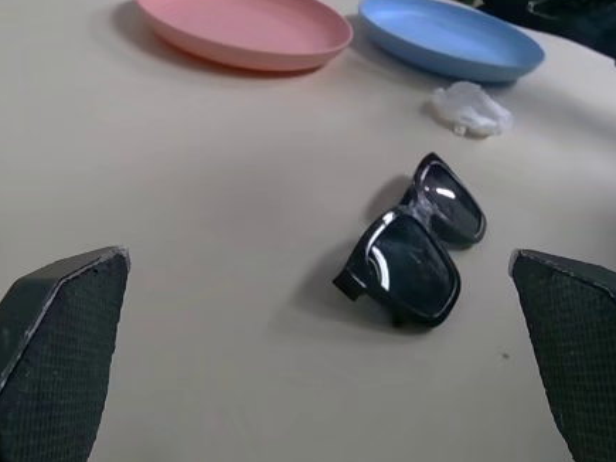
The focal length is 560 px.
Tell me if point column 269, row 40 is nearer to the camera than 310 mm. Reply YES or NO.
NO.
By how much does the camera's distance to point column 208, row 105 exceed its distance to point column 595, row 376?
Point column 208, row 105 sits 282 mm further back.
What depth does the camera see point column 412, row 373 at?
Maybe 222 mm.
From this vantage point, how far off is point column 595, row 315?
80 mm.
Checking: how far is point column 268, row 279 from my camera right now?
Its depth is about 245 mm.
